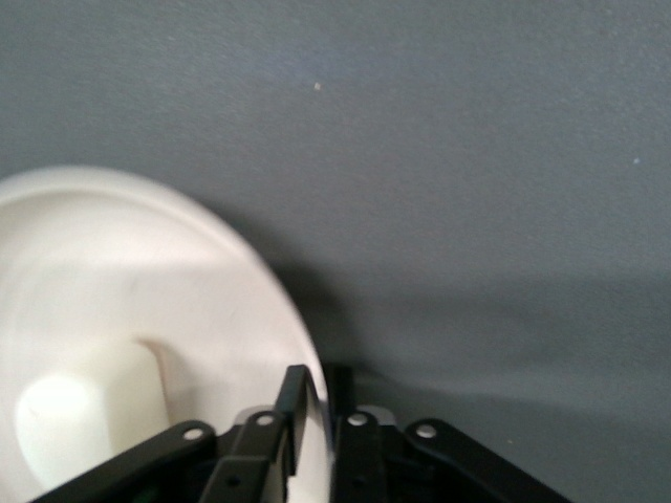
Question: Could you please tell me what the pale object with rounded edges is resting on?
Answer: The pale object is resting on a round white plate.

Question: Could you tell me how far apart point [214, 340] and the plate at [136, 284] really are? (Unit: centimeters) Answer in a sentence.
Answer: The real-world distance between point [214, 340] and the plate at [136, 284] is approximately 4.0 cm.

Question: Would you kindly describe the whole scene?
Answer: A round white plate lies on a plain grey surface, with a pale, rounded block-like object on it. The black jaws of a gripper reach in from the bottom, on either side of the plate's rim. Soft shadows fall across the grey surface to the right.

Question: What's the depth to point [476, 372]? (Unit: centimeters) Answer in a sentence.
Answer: The range from the camera to point [476, 372] is 15.7 cm.

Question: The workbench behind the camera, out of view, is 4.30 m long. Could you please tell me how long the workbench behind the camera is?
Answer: The workbench behind the camera is 4.30 m long.

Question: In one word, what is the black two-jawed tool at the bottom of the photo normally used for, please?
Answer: Gripping

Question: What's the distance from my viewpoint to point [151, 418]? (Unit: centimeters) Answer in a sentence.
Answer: Point [151, 418] appears at a camera distance of 16.2 cm.

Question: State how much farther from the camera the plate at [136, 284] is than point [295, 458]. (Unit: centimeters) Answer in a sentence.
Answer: The extra depth of the plate at [136, 284] over point [295, 458] is 3.3 cm.

